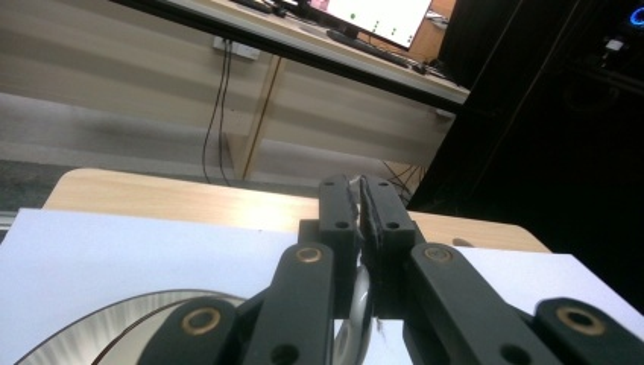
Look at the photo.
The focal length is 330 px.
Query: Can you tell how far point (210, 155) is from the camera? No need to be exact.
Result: Looks like 63 in.
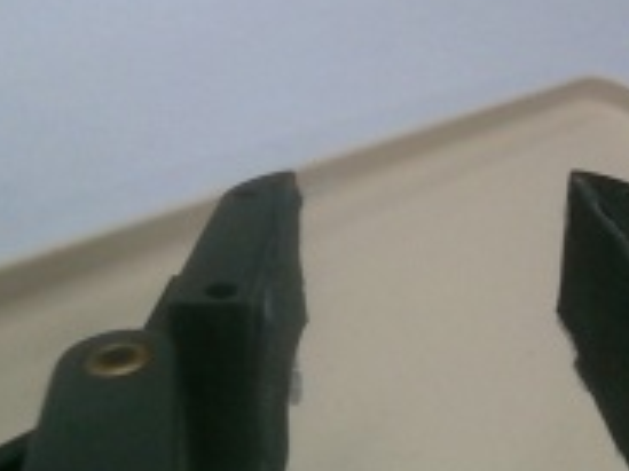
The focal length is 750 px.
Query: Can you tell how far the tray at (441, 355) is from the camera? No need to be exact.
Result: Looks like 8 in.
